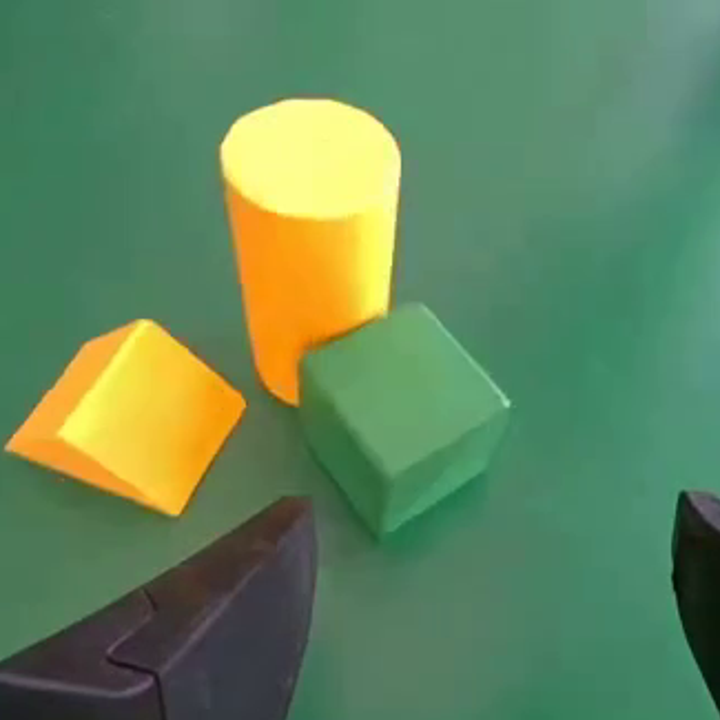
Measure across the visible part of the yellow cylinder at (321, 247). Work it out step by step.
True span: about 2.9 cm
Edges: (236, 260), (396, 237)
Span in pixels = sqrt((396 - 236)^2 + (260 - 237)^2) = 162 px
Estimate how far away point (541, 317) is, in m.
0.18
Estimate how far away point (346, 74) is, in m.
0.23
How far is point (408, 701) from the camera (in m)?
0.13
